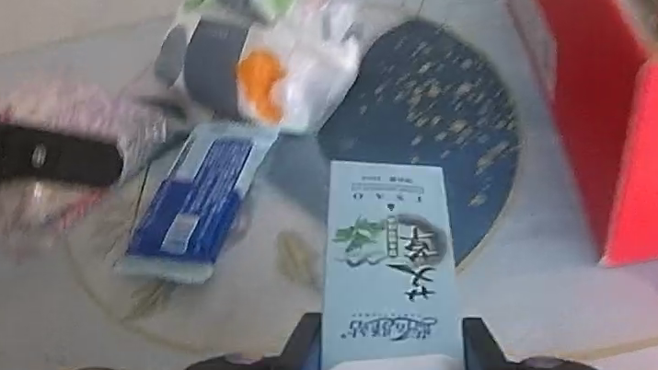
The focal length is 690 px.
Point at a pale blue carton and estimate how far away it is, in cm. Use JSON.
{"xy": [389, 279], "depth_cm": 14.3}
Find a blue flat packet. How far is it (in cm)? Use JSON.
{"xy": [196, 210], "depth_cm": 30.9}
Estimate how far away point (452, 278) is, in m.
0.144
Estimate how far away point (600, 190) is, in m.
0.270
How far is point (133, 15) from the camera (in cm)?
46.7
